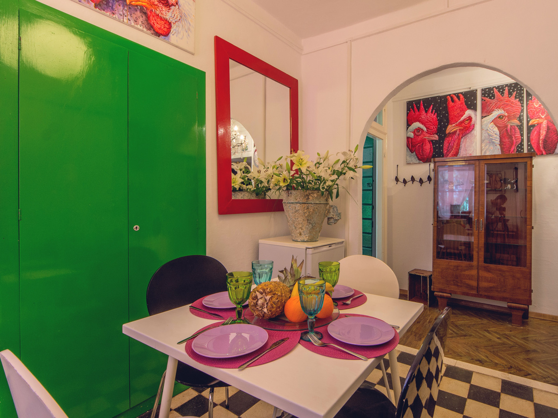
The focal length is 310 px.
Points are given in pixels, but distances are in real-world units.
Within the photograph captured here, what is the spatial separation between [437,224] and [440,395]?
2.06 m

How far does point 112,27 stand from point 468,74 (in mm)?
3706

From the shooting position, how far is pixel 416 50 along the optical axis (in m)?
2.40

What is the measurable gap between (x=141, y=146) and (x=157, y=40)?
2.21 feet

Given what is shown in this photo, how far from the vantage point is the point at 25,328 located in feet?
4.73

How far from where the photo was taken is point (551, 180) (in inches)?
121

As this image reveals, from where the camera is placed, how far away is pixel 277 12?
8.69 feet

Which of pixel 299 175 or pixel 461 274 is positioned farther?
pixel 461 274

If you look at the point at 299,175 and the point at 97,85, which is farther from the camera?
the point at 299,175

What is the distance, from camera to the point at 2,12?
4.54ft

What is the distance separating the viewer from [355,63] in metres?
2.72

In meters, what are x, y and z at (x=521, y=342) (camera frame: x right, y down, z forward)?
(2.13, 1.18, 2.56)

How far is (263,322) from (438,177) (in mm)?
3067

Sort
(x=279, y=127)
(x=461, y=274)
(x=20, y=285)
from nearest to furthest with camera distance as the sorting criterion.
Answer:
(x=20, y=285) → (x=279, y=127) → (x=461, y=274)

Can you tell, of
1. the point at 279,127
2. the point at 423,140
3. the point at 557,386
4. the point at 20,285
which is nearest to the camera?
the point at 20,285

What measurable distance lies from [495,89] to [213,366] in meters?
4.13

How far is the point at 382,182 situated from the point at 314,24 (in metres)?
2.13

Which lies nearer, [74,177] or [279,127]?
[74,177]

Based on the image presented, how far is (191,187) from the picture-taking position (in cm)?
209

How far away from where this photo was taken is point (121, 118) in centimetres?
175

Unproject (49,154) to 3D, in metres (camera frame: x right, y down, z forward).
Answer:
(-1.02, -0.25, 1.51)

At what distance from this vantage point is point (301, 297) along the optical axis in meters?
0.99

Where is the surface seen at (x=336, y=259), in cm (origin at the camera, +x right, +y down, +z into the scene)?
(48, 42, 254)
